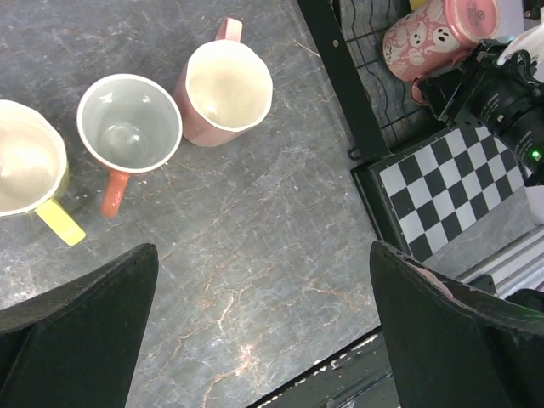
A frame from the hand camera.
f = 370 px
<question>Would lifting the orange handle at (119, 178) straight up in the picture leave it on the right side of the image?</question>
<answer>no</answer>
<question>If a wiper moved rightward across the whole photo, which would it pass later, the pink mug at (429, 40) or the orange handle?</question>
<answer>the pink mug</answer>
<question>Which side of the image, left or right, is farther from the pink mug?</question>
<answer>left</answer>
